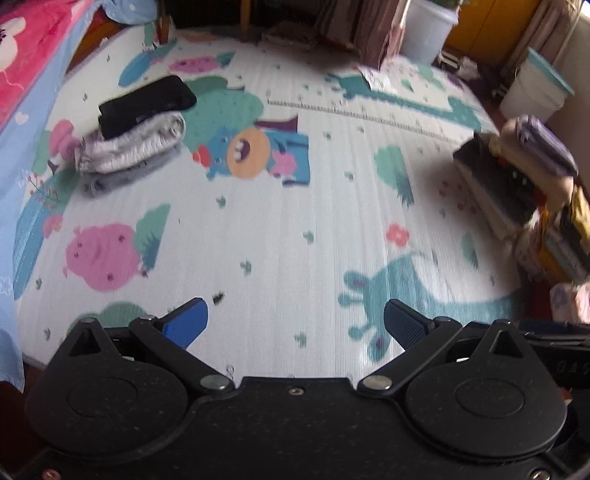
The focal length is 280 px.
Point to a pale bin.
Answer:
[423,33]

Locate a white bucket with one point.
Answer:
[534,92]

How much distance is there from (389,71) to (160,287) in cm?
117.1

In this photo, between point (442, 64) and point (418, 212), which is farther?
point (442, 64)

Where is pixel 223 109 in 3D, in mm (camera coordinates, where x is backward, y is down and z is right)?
(-691, -362, -205)

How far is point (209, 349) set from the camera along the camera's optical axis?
0.41 metres

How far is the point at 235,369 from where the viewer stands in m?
0.41

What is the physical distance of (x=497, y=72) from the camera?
1.24 m

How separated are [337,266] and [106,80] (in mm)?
916

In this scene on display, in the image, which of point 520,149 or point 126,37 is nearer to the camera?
point 520,149

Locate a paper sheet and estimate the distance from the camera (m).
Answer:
(379, 79), 0.915 m

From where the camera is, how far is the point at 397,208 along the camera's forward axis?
0.61 meters

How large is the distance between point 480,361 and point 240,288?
0.44 meters

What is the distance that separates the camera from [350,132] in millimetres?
717

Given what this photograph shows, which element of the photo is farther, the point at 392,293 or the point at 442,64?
the point at 442,64

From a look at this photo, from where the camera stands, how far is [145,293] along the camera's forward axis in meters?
0.44

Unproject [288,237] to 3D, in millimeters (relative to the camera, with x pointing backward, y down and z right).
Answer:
(-534, -1, -14)

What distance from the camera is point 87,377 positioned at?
49 mm

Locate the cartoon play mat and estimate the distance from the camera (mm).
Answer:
(295, 221), 553 mm

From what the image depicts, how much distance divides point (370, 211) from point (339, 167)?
5.34 inches

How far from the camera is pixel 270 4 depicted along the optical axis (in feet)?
3.43
